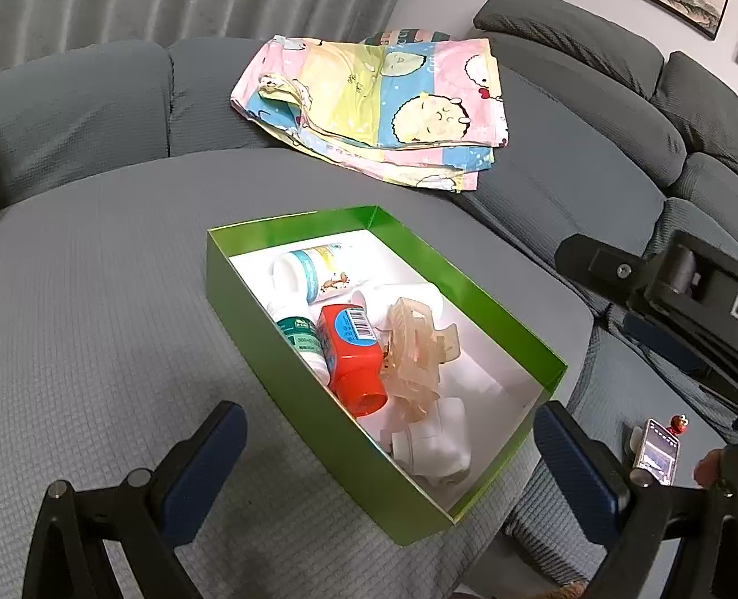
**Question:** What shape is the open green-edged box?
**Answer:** Rectangular

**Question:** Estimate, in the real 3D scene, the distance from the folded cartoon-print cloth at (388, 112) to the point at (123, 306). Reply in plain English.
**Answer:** The distance separating the folded cartoon-print cloth at (388, 112) and the point at (123, 306) is roughly 64.2 centimetres.

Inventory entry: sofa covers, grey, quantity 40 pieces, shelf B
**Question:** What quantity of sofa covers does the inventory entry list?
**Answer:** 40 pieces

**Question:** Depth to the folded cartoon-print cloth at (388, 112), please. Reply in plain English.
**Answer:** Judging by eye, the folded cartoon-print cloth at (388, 112) is 67.7 centimetres from the camera.

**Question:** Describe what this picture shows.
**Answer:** A robot gripper is positioned over an open box holding bottles and plastic pieces on a grey sofa, with a folded printed cloth behind it.

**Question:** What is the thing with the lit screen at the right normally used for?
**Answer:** Making calls and using apps

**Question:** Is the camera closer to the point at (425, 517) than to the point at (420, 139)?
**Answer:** yes

